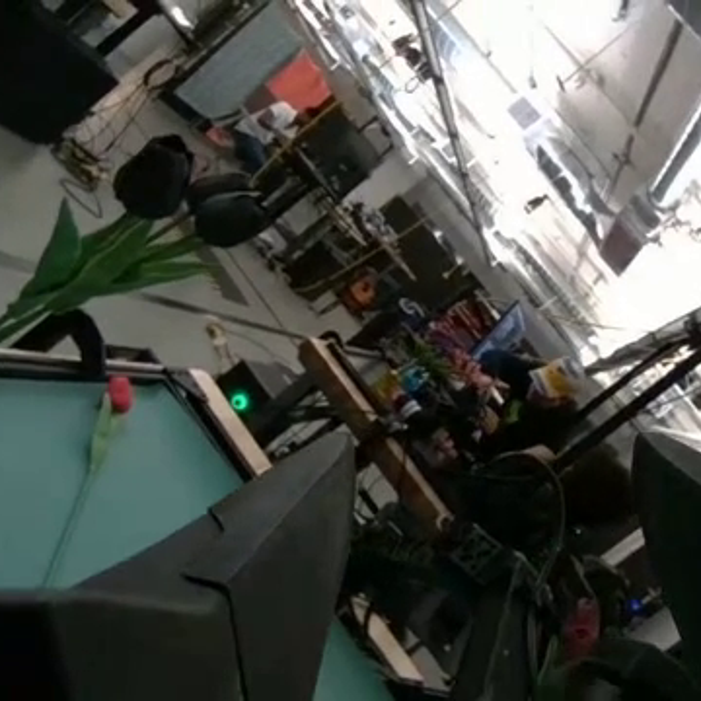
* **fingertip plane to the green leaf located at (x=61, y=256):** 9.7 inches
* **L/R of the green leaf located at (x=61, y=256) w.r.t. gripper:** left
